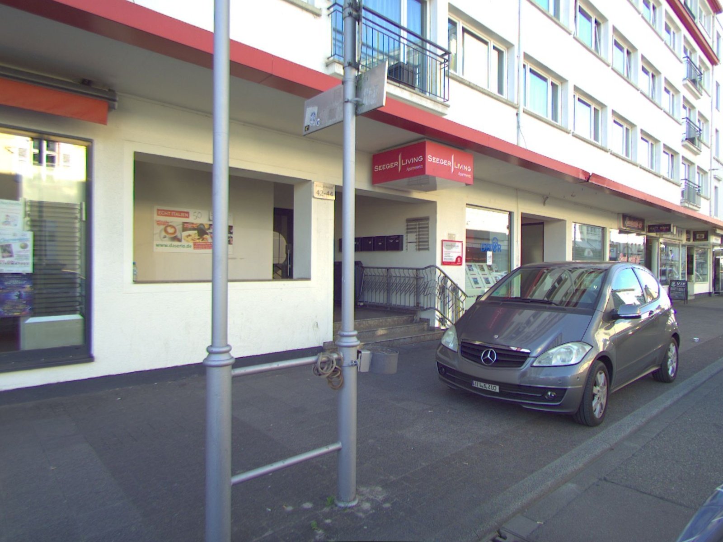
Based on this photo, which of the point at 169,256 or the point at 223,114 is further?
the point at 169,256

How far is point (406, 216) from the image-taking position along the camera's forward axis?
961cm

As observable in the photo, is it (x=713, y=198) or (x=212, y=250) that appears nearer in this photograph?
(x=212, y=250)

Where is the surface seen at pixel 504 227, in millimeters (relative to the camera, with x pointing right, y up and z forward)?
(3606, 1040, 11216)

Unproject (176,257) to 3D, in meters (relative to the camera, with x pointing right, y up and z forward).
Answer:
(-3.12, 0.23, 7.62)

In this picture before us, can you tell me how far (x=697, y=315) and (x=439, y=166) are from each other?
39.2 feet

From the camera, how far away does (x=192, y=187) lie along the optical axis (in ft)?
25.5

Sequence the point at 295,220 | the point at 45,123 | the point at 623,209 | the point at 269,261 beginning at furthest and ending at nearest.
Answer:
1. the point at 623,209
2. the point at 269,261
3. the point at 295,220
4. the point at 45,123

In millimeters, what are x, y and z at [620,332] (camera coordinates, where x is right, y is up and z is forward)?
(2663, -613, 4571)

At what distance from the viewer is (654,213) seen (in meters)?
16.6

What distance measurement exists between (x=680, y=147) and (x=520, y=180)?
15.5m

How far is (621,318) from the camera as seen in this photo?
4685 millimetres

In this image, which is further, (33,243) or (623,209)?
(623,209)

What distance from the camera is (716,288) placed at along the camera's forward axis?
2495cm

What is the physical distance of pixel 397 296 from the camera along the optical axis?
9.82 metres

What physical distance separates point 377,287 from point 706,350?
6.37m

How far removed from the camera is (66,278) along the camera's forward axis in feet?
16.6

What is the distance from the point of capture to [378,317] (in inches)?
340

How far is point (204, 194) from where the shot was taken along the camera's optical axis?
26.0 ft

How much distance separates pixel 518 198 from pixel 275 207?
5973 mm

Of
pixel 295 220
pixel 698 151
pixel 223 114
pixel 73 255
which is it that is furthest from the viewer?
pixel 698 151

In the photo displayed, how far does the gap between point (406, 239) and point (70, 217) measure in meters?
6.24

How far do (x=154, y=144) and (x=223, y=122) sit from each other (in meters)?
3.80
